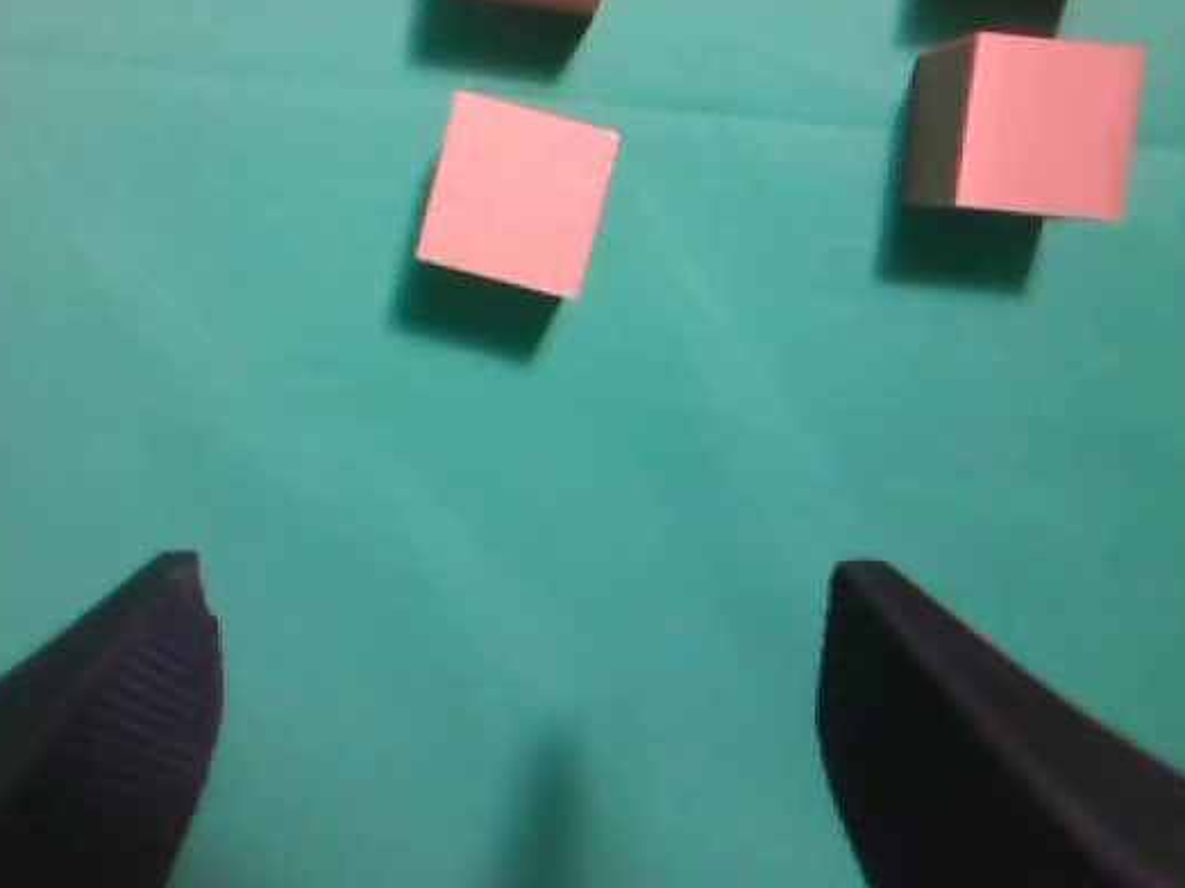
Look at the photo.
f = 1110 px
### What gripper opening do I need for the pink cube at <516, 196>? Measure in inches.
~1.2 inches

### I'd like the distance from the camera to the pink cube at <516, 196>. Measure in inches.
~7.7 inches

